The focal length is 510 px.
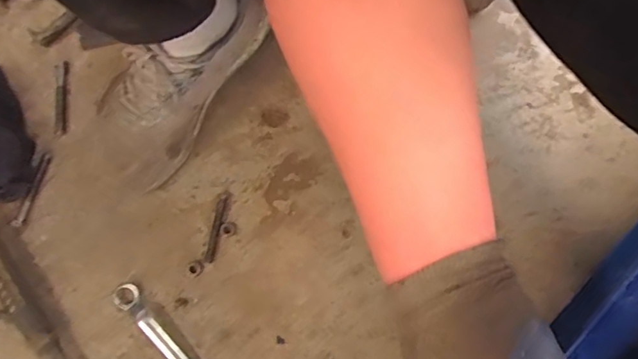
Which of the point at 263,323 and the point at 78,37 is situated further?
the point at 78,37

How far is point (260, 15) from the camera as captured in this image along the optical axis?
2.024ft

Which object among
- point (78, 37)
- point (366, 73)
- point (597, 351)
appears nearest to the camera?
point (366, 73)

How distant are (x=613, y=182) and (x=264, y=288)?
1.495ft

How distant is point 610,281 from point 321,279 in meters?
0.30

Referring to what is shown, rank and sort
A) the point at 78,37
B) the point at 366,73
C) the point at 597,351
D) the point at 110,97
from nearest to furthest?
the point at 366,73
the point at 597,351
the point at 110,97
the point at 78,37

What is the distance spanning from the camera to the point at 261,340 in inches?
23.12

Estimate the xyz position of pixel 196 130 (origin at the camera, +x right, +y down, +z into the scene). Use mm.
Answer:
(-149, -59, 612)

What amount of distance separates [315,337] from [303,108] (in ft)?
0.94

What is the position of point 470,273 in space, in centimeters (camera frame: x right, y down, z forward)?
(7.4, 4.6, 24.8)

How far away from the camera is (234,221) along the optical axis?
0.62 m

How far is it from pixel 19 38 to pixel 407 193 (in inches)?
24.48

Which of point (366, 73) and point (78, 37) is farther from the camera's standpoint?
point (78, 37)

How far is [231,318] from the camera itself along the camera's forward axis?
1.934 ft

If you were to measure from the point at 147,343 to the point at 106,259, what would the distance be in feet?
0.37

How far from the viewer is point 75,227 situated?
60.7 centimetres

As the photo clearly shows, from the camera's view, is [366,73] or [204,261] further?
[204,261]

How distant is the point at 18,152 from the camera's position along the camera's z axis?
60.7 centimetres

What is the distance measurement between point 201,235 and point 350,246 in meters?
0.18

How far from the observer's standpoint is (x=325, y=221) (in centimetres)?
62.7

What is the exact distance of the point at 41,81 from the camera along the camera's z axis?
65.5 cm

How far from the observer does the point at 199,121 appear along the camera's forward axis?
610mm

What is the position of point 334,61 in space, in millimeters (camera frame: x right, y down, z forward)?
(8, -60, 265)
